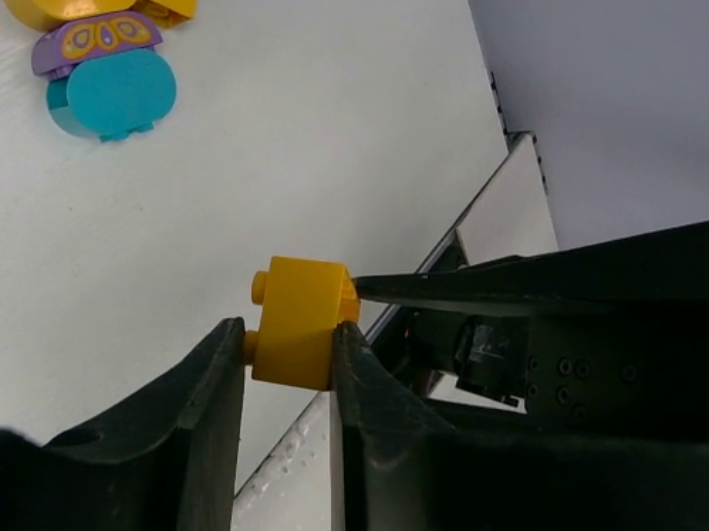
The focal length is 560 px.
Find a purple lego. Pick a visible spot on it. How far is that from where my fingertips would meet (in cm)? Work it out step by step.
Where the fingertips would meet: pixel (282, 333), depth ≈ 14.9 cm
Purple lego: pixel (76, 41), depth ≈ 27.0 cm
Ahead = object depth - fingertip depth = 27.0 - 14.9 = 12.1 cm
Right of the fingertips ≈ -10.5 cm
Down from the fingertips ≈ -12.9 cm
Total distance = √(ahead² + right² + down²) = √(12.1² + (-10.5)² + (-12.9)²) = 20.6 cm
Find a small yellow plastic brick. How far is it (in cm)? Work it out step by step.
Location: (306, 297)
Edge pixels: (295, 386), (310, 260)
Size in pixels = √((310 - 295)² + (386 - 260)²) = 127 px
True size ≈ 3.2 cm
Distance = focal length × true size / size in pixels = 560 × 3.2 / 127 = 14.1 cm
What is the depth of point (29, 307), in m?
0.301
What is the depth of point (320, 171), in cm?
43.6
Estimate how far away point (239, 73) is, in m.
0.373
